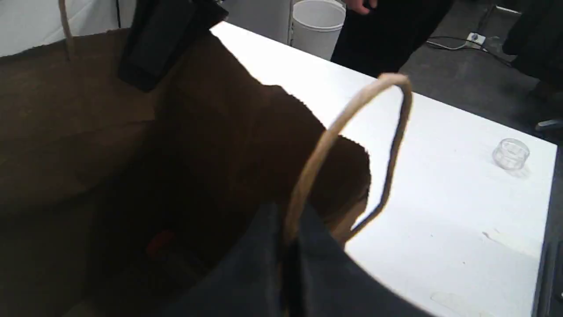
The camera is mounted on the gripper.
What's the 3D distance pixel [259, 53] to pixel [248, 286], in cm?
approx. 75.3 cm

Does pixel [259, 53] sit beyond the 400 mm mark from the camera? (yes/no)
yes

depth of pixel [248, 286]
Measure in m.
approx. 0.071 m

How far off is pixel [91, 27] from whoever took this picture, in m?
approx. 1.330 m

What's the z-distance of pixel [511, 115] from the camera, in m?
approx. 1.969 m

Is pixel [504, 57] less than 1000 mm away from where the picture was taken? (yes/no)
no

